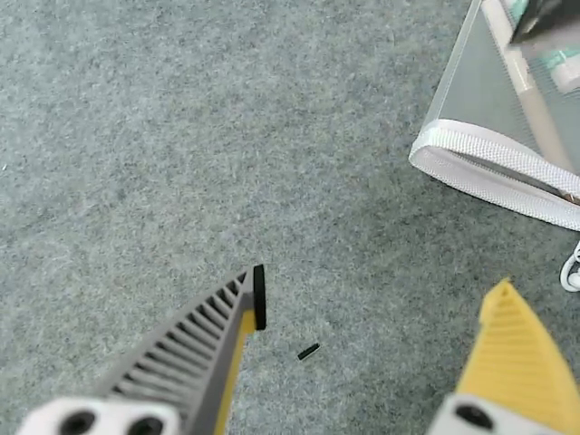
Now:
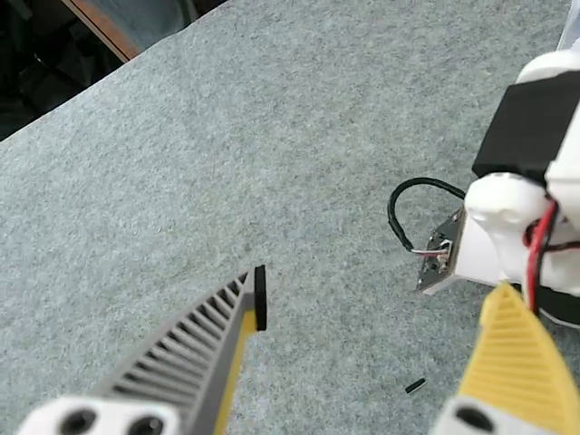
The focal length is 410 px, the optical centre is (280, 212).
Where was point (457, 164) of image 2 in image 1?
[366, 107]
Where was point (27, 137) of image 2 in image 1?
out of view
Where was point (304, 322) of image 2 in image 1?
[189, 283]
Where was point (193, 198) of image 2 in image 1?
[49, 127]
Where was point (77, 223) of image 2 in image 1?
out of view
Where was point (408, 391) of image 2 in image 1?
[301, 358]
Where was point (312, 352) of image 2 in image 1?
hidden
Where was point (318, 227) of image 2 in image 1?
[209, 172]
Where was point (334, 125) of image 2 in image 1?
[232, 48]
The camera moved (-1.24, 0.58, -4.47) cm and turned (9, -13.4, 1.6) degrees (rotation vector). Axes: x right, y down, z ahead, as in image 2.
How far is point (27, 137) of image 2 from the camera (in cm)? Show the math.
Same point in image 1: out of view, so can't triangulate
Depth: about 51.0 cm
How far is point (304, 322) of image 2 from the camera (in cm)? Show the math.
Same point in image 1: (189, 283)
Lens distortion: small
Corrected for the turn = (189, 283) rotated by (-9, 13.4, -1.6) degrees = (288, 351)
Shift in y = 351 - 322 = 29 px
Pixels from centre = 351 - 212 = 139 px
Depth = (focal length * move down - pixels from centre * move ahead) / shift = (410 * 0.58 - 139 * (-4.47)) / 29 = (237.8 - (-621.33)) / 29 = 859.13 / 29 = 29.6 cm
